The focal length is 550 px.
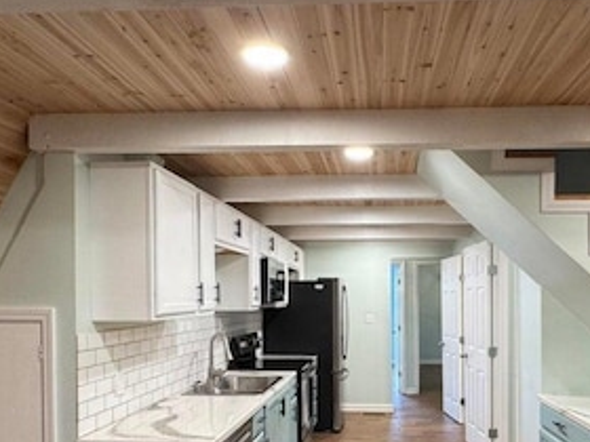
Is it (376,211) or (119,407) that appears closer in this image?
(119,407)

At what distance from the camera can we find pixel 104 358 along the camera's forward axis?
9.62 ft

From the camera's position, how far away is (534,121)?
2.45 metres

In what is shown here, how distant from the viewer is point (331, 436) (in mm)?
5960

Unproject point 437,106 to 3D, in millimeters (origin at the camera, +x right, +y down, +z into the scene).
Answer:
(644, -486, 2501)

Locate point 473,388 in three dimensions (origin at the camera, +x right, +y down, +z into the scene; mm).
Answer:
(1866, 1752, 5390)

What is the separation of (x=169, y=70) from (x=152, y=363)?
2030mm

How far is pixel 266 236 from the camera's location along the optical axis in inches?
205

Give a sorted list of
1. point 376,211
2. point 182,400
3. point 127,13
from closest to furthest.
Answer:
point 127,13 → point 182,400 → point 376,211

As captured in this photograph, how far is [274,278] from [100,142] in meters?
2.87

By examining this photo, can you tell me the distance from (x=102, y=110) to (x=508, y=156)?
1963 mm

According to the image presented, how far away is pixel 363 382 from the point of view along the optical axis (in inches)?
286

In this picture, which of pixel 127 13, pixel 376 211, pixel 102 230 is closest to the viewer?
pixel 127 13

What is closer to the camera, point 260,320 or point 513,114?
point 513,114

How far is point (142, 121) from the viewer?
2.67 m

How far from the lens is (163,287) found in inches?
115

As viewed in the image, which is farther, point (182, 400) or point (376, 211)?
point (376, 211)

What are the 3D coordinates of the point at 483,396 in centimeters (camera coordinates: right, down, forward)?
(186, 173, 506)

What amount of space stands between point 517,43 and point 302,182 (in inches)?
89.6

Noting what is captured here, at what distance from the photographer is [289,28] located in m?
1.82

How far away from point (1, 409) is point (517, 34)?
2728 mm

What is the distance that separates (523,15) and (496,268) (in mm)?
3561

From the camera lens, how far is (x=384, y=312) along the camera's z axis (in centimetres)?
732
